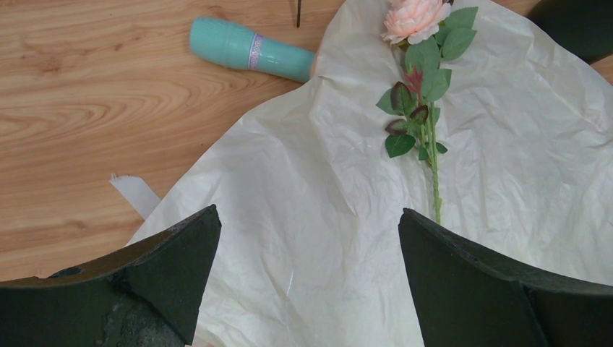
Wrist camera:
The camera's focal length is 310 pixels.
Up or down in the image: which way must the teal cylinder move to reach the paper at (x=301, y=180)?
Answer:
Down.
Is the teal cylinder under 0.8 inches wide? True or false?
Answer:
False.
